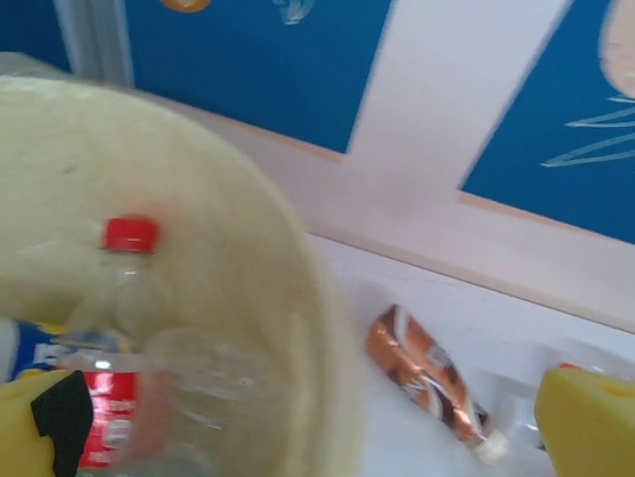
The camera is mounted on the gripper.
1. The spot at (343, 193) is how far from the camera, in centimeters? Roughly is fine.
52
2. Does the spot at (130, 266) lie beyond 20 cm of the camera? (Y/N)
Y
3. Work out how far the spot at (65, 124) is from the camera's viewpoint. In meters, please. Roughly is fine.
0.22
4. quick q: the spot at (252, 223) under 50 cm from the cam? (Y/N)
Y
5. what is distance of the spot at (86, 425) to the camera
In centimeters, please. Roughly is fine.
9
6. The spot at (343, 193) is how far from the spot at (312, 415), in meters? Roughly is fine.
0.39
